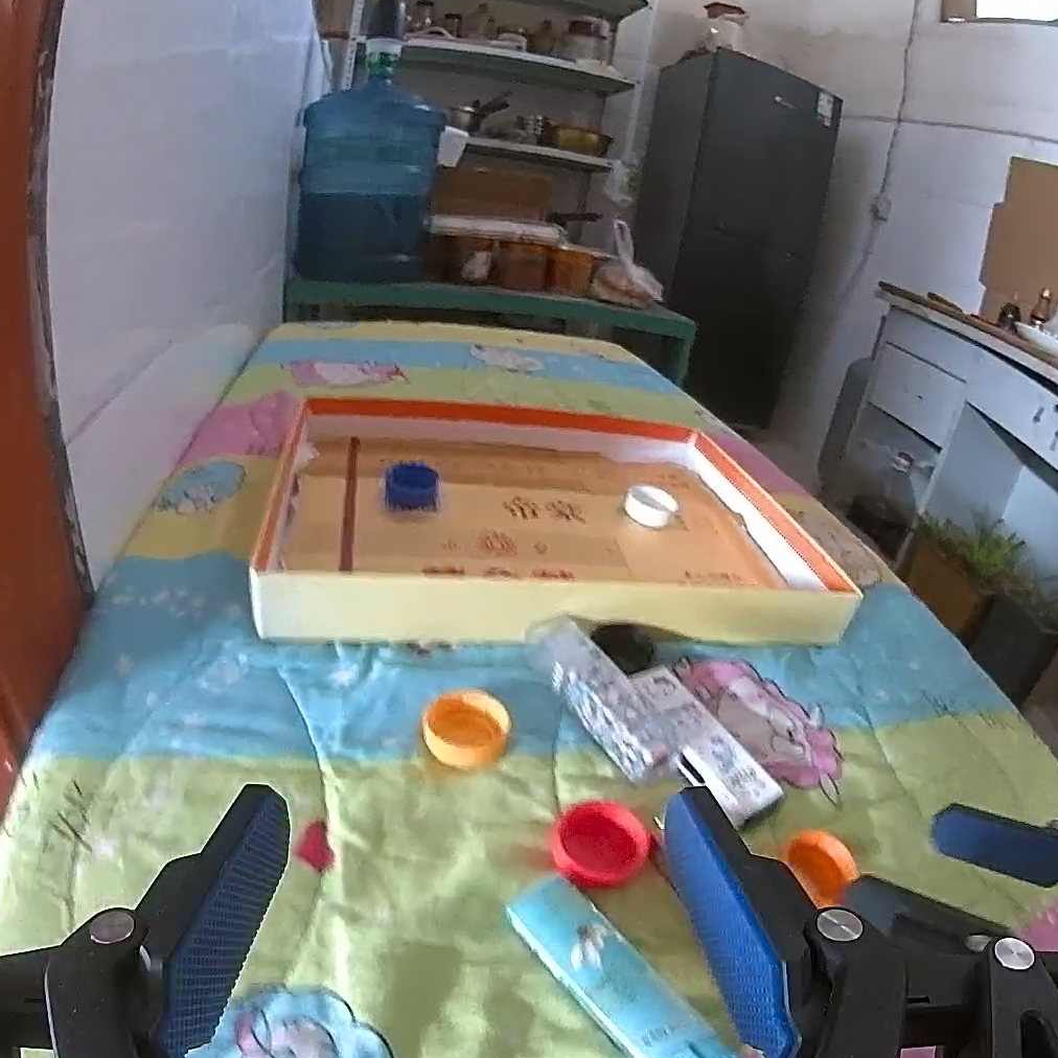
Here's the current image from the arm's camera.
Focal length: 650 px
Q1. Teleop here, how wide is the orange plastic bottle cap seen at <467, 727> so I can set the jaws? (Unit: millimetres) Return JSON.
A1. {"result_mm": 33}

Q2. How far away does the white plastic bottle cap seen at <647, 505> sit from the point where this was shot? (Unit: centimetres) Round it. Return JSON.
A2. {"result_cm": 39}

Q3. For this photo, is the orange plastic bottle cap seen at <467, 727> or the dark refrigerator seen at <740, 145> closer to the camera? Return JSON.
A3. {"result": "orange plastic bottle cap"}

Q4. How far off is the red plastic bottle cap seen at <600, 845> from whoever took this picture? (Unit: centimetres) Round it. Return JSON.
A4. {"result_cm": 20}

